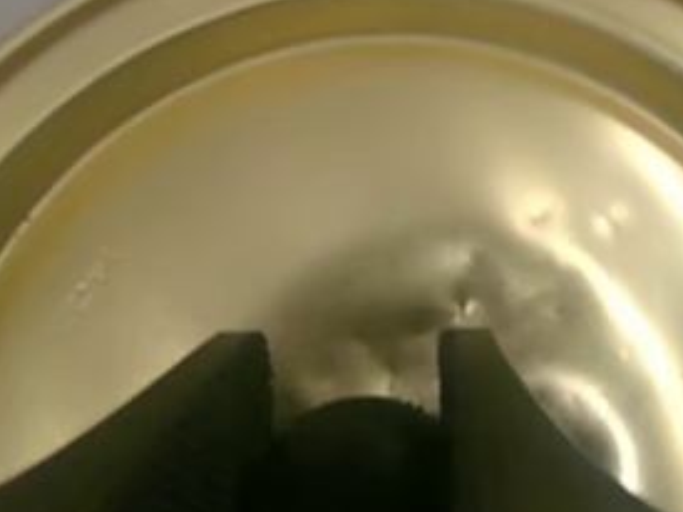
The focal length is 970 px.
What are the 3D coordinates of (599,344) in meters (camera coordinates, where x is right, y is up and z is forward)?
(0.039, -0.013, 0.146)

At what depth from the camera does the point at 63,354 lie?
0.159 metres

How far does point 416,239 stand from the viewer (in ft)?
0.497

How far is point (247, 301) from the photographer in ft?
0.509

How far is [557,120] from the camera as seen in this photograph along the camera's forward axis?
14.8 cm

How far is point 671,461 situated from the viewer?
14.2 cm

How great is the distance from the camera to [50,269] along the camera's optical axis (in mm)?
161

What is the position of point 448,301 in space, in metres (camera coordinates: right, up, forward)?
(0.017, -0.007, 0.150)

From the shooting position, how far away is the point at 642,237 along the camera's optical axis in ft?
0.476

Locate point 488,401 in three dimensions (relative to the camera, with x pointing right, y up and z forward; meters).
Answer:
(0.016, -0.015, 0.102)

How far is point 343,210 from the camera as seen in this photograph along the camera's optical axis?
0.504 feet

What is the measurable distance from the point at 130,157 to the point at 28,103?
0.68 inches

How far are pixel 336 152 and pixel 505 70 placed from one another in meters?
0.030

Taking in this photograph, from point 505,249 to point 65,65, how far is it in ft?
0.242

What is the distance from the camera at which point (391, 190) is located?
152mm
